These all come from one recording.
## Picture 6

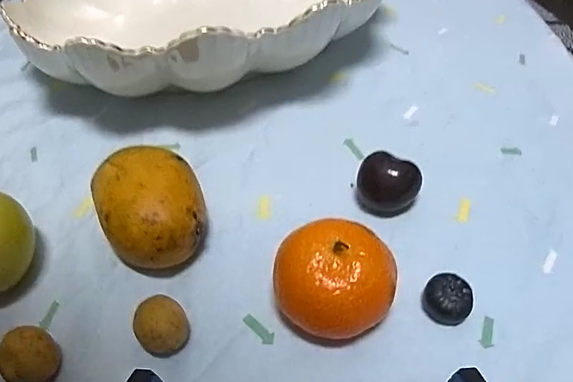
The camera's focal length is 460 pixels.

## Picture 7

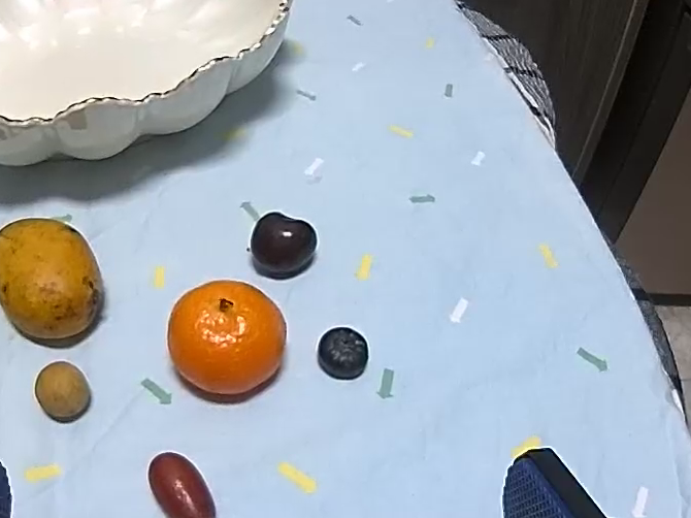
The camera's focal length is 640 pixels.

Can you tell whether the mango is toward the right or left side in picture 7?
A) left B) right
A) left
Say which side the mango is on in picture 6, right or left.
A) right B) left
B) left
